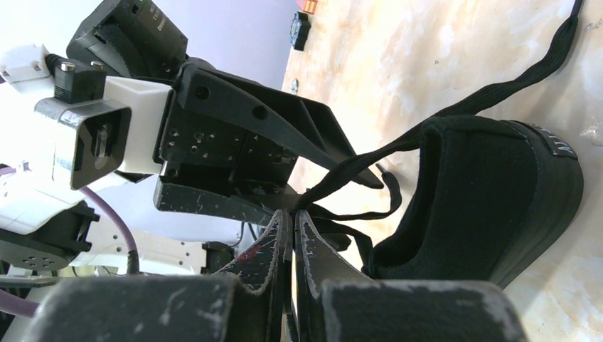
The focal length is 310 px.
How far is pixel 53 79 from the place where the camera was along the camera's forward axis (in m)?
0.137

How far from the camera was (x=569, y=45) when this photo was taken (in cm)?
15.0

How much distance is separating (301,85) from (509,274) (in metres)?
0.466

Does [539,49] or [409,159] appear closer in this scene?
[539,49]

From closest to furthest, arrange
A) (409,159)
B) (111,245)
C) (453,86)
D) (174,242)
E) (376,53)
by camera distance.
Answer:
1. (453,86)
2. (409,159)
3. (376,53)
4. (111,245)
5. (174,242)

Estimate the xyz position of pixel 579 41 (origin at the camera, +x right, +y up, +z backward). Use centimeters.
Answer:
(13.5, 6.4, -14.8)

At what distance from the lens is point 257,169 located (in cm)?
21.2

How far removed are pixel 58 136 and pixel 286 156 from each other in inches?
5.09

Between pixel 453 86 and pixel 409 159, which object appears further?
pixel 409 159

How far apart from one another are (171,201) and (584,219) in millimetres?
216

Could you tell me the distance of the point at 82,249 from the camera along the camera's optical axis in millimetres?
415

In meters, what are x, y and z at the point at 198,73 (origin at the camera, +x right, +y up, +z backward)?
(-0.052, 0.051, -0.155)

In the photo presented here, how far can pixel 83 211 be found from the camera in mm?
427

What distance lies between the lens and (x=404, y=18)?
0.925 ft

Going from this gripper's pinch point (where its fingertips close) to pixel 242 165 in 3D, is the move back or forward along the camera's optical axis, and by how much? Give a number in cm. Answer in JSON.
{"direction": "forward", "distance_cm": 5.6}

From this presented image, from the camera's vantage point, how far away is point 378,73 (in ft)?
1.039

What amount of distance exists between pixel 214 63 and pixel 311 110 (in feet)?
1.785

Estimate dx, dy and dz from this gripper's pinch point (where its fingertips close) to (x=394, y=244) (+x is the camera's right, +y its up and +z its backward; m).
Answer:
(0.056, -0.019, -0.023)

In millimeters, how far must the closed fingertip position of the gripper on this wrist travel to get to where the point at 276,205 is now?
52

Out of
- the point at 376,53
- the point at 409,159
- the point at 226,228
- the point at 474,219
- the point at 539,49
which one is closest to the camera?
the point at 474,219

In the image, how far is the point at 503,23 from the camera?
7.34 inches

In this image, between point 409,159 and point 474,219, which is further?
point 409,159

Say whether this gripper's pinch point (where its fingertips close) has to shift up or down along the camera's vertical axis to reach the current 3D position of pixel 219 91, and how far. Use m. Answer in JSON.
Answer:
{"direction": "up", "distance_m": 0.063}

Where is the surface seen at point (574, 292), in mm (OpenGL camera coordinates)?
(126, -55, -140)

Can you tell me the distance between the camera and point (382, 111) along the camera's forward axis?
0.304 m

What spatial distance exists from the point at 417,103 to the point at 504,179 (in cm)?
13.6
